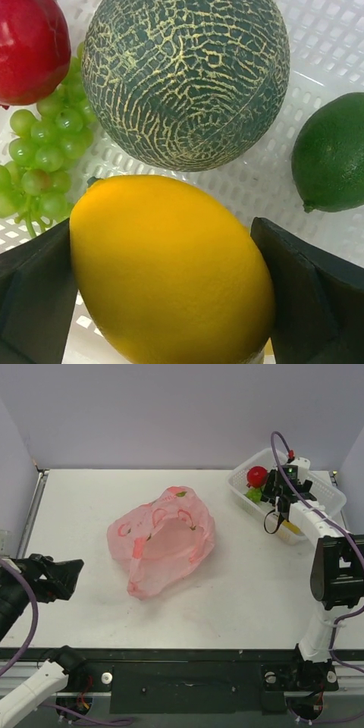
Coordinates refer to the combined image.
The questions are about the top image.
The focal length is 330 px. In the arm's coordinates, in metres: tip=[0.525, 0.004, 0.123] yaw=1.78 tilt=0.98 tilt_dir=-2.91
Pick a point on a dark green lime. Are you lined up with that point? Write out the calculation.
Dark green lime: pixel (350, 150)
Spot straight below the gripper: (168, 221)
Error right in the image ≈ 0.106 m
Error up in the image ≈ 0.041 m
Image right, in the arm's axes = (cos(yaw), sin(yaw)) = (cos(1.78), sin(1.78)) = (-0.208, 0.978)
Image up, in the arm's axes = (-sin(yaw), cos(yaw)) = (-0.978, -0.208)
Move = error right · image right + error up · image up = 0.106 · (-0.208, 0.978) + 0.041 · (-0.978, -0.208) = (-0.062, 0.095) m
Target = tip + move = (0.525, 0.004) + (-0.062, 0.095) = (0.463, 0.099) m
Length of the move = √((-0.062)² + 0.095²) = 0.113 m
Lined up (within 0.02 m)? 0.113 ≥ 0.02, so no
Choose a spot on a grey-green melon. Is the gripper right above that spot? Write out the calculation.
Grey-green melon: pixel (186, 80)
Spot straight below the gripper: (168, 221)
Error right in the image ≈ 0.008 m
Error up in the image ≈ 0.062 m
Image right, in the arm's axes = (cos(yaw), sin(yaw)) = (cos(1.78), sin(1.78)) = (-0.208, 0.978)
Image up, in the arm's axes = (-sin(yaw), cos(yaw)) = (-0.978, -0.208)
Move = error right · image right + error up · image up = 0.008 · (-0.208, 0.978) + 0.062 · (-0.978, -0.208) = (-0.062, -0.005) m
Target = tip + move = (0.525, 0.004) + (-0.062, -0.005) = (0.463, -0.001) m
Length of the move = √((-0.062)² + (-0.005)²) = 0.062 m
Lined up (within 0.02 m)? 0.062 ≥ 0.02, so no
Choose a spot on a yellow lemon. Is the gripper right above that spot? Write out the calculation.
Yellow lemon: pixel (171, 273)
Spot straight below the gripper: (168, 221)
Error right in the image ≈ 0.003 m
Error up in the image ≈ -0.015 m
Image right, in the arm's axes = (cos(yaw), sin(yaw)) = (cos(1.78), sin(1.78)) = (-0.208, 0.978)
Image up, in the arm's axes = (-sin(yaw), cos(yaw)) = (-0.978, -0.208)
Move = error right · image right + error up · image up = 0.003 · (-0.208, 0.978) + (-0.015) · (-0.978, -0.208) = (0.014, 0.006) m
Target = tip + move = (0.525, 0.004) + (0.014, 0.006) = (0.539, 0.010) m
Length of the move = √(0.014² + 0.006²) = 0.015 m
Lined up (within 0.02 m)? 0.015 < 0.02, so yes
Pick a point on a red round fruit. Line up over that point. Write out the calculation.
Red round fruit: pixel (4, 45)
Spot straight below the gripper: (168, 221)
Error right in the image ≈ -0.088 m
Error up in the image ≈ 0.092 m
Image right, in the arm's axes = (cos(yaw), sin(yaw)) = (cos(1.78), sin(1.78)) = (-0.208, 0.978)
Image up, in the arm's axes = (-sin(yaw), cos(yaw)) = (-0.978, -0.208)
Move = error right · image right + error up · image up = -0.088 · (-0.208, 0.978) + 0.092 · (-0.978, -0.208) = (-0.072, -0.105) m
Target = tip + move = (0.525, 0.004) + (-0.072, -0.105) = (0.453, -0.101) m
Length of the move = √((-0.072)² + (-0.105)²) = 0.127 m
Lined up before moving (within 0.02 m)? 0.127 ≥ 0.02, so no
